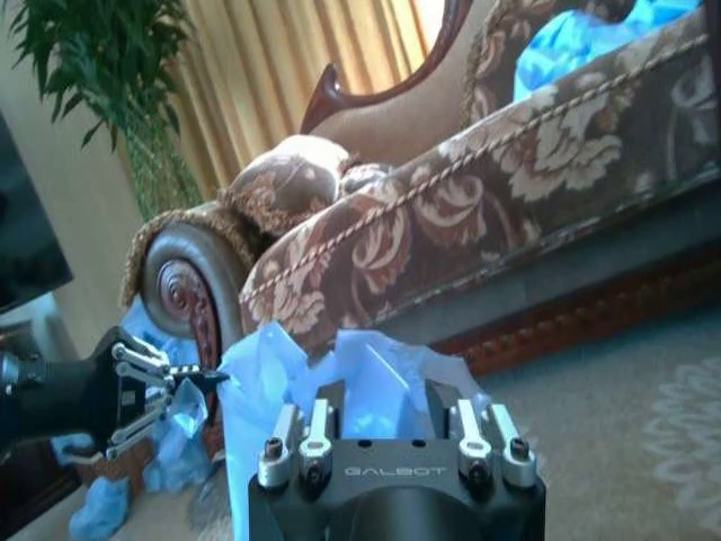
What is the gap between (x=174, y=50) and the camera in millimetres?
1989

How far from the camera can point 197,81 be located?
2.50 m

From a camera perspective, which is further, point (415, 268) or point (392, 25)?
point (392, 25)

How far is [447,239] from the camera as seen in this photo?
727mm

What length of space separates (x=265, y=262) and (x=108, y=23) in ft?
4.84

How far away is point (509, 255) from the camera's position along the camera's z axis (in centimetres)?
69.8

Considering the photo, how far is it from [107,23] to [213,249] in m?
1.33

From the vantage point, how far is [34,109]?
201.0cm

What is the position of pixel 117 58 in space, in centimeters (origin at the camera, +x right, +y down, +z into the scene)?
(-117.3, -78.1, 171.8)

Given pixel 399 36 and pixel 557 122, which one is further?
pixel 399 36

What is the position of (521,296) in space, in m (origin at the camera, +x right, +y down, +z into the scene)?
(0.340, 0.031, 0.796)

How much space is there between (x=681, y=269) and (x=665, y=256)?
3.2 centimetres

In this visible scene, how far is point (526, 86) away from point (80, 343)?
2.41m

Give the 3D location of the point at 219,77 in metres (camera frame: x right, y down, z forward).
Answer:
(-0.993, -1.023, 2.477)

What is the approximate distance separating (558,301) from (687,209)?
25.8cm

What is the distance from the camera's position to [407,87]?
1.61 meters

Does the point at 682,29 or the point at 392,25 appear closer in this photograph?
the point at 682,29

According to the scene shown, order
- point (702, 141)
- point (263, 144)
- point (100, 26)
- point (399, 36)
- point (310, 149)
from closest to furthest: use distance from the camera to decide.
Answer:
point (702, 141) → point (310, 149) → point (100, 26) → point (399, 36) → point (263, 144)

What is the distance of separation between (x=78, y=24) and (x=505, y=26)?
1.81m

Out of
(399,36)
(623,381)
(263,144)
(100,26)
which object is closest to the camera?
(623,381)

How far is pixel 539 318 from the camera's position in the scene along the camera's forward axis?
2.585ft

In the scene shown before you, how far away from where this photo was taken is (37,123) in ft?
6.62

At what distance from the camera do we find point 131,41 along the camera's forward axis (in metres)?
1.71
